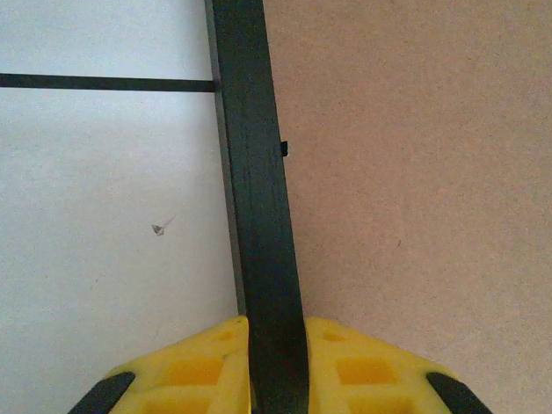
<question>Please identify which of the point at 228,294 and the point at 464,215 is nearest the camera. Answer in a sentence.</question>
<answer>The point at 228,294 is nearer.</answer>
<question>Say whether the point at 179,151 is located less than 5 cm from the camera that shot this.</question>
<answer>no</answer>
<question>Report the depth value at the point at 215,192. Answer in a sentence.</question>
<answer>I'd say 10.5 cm.</answer>
